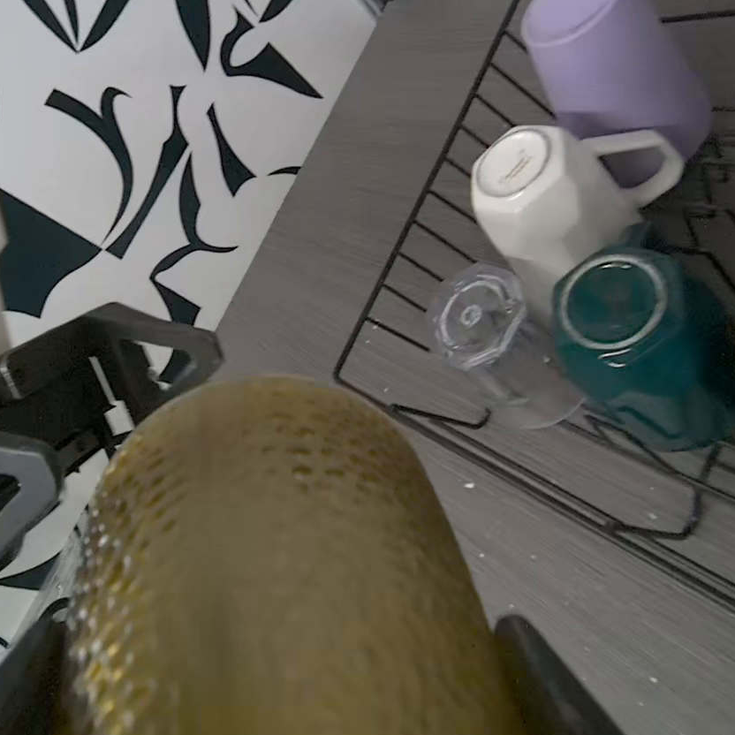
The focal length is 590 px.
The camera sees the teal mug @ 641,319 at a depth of 0.268 meters.
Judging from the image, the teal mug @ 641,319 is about 0.111 meters long.
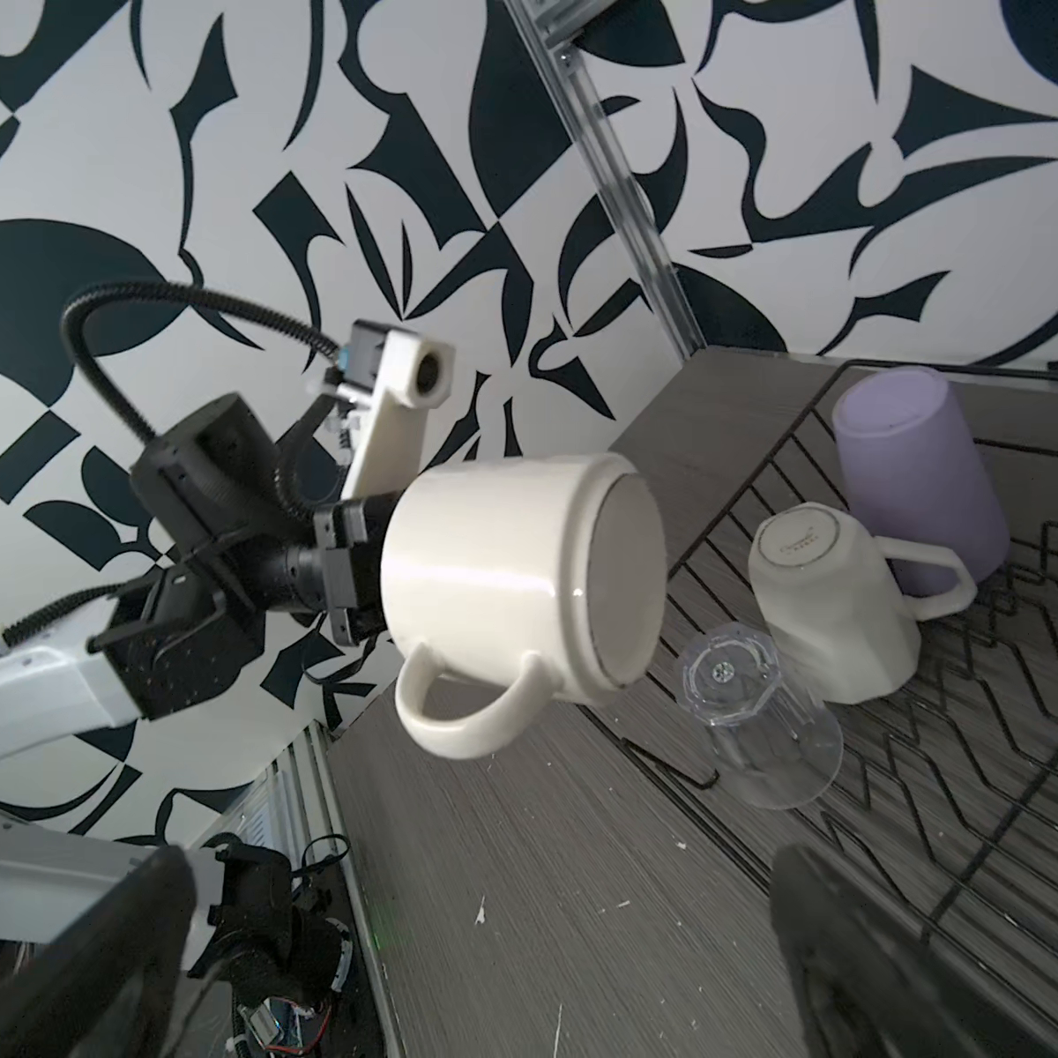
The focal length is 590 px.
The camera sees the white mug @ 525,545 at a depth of 0.182 meters.
